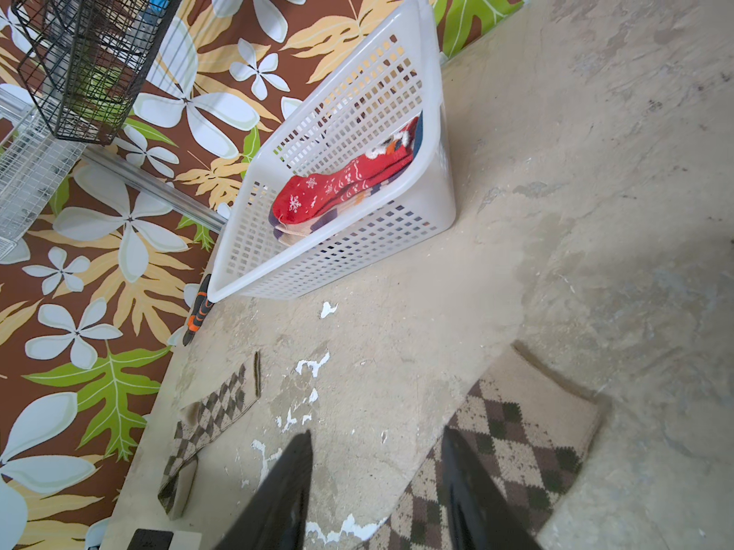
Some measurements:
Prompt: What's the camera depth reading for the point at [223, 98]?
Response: ~58.9 centimetres

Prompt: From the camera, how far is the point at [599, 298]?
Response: ~19.9 centimetres

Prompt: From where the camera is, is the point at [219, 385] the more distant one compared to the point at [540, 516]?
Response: yes

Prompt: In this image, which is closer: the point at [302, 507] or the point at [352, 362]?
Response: the point at [302, 507]

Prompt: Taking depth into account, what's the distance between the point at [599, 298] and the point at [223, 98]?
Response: ~66.2 centimetres

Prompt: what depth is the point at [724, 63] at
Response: ~20.1 centimetres

